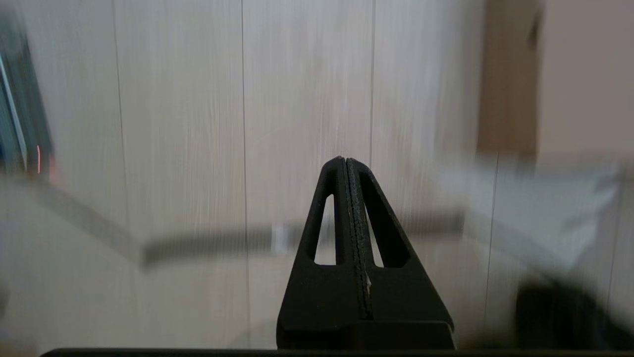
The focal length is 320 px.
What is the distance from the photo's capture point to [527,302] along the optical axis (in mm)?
489

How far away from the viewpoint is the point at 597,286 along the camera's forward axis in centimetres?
49.4

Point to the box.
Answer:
(584,74)
